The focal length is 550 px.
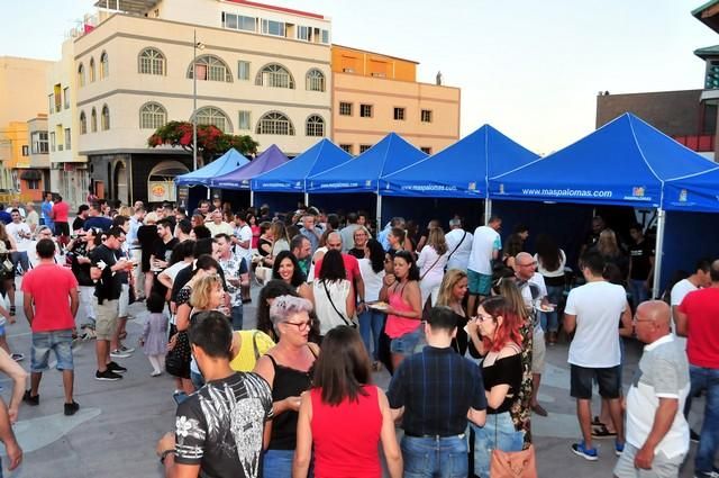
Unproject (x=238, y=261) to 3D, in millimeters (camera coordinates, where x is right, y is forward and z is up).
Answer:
(-1358, 6133, -253)

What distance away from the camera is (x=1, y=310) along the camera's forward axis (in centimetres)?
527

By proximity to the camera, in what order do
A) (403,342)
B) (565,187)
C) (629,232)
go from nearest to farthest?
(403,342), (565,187), (629,232)

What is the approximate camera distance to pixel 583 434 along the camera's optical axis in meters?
4.40

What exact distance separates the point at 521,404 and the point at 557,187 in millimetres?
5399

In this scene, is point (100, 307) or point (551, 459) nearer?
point (551, 459)

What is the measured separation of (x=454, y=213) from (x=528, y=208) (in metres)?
3.06

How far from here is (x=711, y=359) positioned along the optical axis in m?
4.04

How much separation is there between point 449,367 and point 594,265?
209 centimetres

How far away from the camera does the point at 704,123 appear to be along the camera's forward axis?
99.9 ft

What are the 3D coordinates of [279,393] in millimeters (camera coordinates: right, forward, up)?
(-407, 2762, -779)

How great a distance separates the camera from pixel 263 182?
15188mm

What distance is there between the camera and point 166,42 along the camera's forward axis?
109 ft

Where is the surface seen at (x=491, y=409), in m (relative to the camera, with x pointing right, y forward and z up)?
(0.75, 3.12, -0.98)

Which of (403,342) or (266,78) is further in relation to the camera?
(266,78)

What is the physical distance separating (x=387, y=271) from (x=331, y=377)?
372 cm

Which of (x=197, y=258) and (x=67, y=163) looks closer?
(x=197, y=258)

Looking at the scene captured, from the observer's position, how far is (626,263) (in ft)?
27.0

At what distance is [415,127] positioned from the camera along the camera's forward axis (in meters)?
42.6

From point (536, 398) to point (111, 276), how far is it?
489cm

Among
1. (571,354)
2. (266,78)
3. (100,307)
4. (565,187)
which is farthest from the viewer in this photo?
(266,78)

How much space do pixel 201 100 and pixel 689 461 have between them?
3384 cm

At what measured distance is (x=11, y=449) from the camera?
2.80 meters
